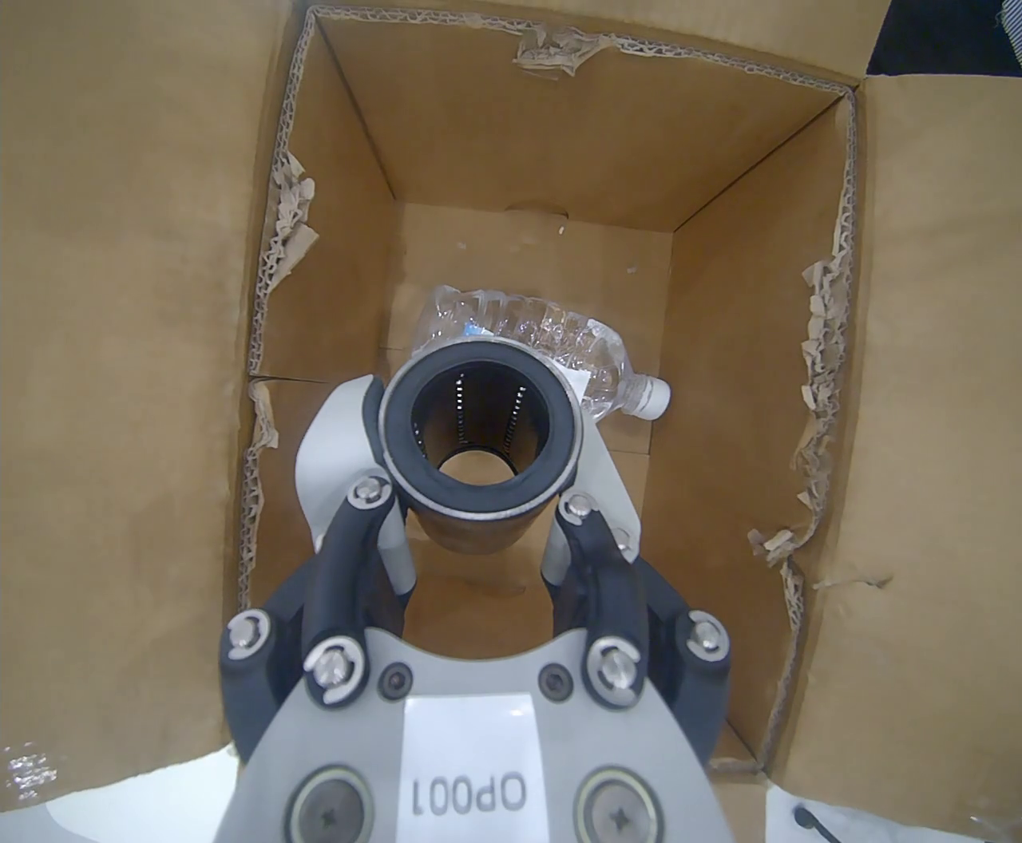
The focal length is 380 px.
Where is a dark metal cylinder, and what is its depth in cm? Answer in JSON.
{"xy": [473, 393], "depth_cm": 12.2}
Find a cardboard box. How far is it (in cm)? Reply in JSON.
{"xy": [668, 188], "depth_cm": 23.6}
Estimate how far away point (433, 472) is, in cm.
9.1
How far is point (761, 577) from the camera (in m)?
0.18
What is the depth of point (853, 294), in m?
0.14
